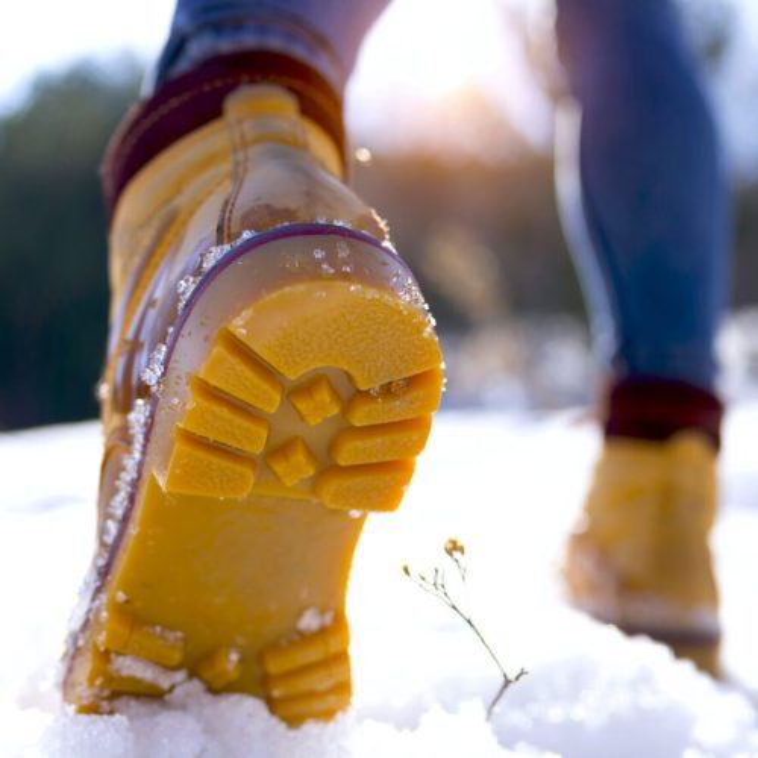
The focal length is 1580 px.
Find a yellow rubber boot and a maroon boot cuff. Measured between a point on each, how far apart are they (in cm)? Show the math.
Yellow rubber boot: at (246, 417), depth ~ 46.2 cm
Maroon boot cuff: at (208, 105), depth ~ 56.2 cm
Gap in the image plane ~ 11.0 cm
Depth gap = 56.2 - 46.2 = 10.0 cm
Straight-line distance = sqrt(gap in the image plane**2 + depth gap**2) = sqrt(11.0**2 + 10.0**2) = 14.9 cm
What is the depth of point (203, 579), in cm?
50.4
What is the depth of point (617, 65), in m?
0.759
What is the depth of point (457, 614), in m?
0.682
